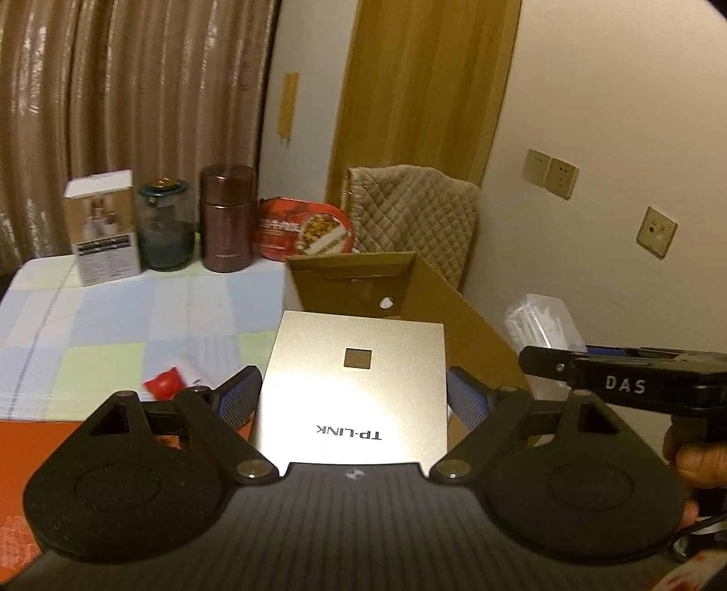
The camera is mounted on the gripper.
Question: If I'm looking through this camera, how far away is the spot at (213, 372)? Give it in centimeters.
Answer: 42.7 centimeters

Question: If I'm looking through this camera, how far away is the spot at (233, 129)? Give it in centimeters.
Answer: 132.5 centimeters

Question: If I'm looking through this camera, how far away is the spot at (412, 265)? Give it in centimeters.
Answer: 54.1 centimeters

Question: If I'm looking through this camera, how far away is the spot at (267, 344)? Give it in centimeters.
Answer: 49.3 centimeters

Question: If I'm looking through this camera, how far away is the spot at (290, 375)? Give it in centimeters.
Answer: 14.8 centimeters

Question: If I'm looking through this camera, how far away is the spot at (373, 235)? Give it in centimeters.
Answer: 81.4 centimeters

